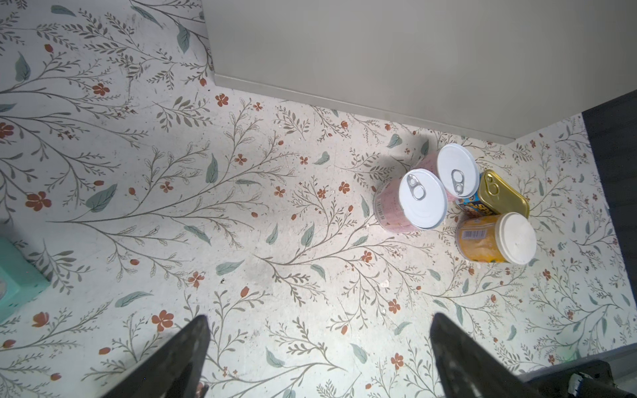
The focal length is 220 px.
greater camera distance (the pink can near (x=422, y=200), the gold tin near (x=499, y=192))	the gold tin
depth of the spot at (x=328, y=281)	29 centimetres
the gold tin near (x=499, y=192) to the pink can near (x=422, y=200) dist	16 centimetres
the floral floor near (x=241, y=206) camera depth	28 centimetres
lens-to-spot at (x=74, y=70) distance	25 centimetres
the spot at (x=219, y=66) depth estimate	27 centimetres
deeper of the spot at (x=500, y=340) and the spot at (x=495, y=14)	the spot at (x=500, y=340)
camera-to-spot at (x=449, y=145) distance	32 centimetres
